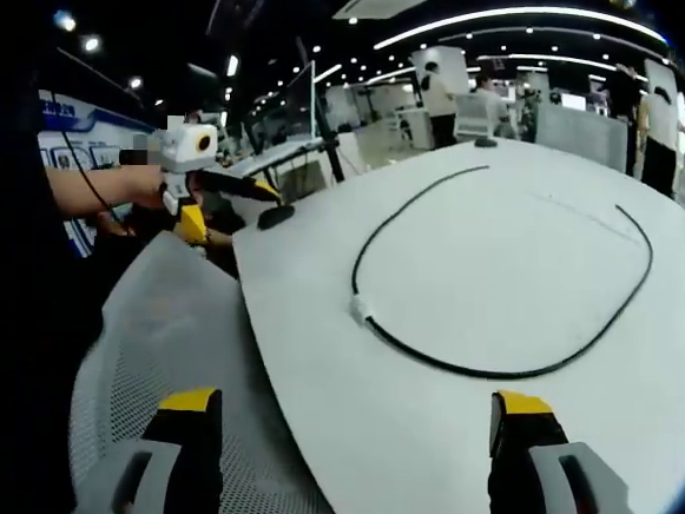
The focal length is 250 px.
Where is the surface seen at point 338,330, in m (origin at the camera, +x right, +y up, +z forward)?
(-0.004, -0.082, 0.268)

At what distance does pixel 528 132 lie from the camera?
1.699 metres

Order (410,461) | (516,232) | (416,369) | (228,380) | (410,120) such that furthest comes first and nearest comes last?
(410,120) → (516,232) → (228,380) → (416,369) → (410,461)

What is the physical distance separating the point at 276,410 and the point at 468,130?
10.485 ft

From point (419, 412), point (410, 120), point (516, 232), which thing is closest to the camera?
point (419, 412)

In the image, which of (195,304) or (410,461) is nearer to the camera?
(410,461)

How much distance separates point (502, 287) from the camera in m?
0.248

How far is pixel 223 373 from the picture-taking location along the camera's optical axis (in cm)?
23.0

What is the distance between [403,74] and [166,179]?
6.165 metres

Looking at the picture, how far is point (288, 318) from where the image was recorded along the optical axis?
305 mm

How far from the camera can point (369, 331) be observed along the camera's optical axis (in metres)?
0.255

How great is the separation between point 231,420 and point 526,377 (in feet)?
0.890

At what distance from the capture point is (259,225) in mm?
590

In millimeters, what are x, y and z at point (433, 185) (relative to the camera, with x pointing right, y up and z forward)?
(214, 172, 550)

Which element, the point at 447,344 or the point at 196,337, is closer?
the point at 447,344

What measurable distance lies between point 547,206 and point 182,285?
25.16 inches

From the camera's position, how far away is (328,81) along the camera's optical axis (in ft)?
14.705

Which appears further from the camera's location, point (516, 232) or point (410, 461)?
point (516, 232)

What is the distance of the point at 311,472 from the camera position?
0.142m

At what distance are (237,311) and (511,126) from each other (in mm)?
3659

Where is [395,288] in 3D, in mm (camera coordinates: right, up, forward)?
(65, -38, 300)

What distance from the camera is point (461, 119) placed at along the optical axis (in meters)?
2.443

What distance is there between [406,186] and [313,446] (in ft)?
1.839
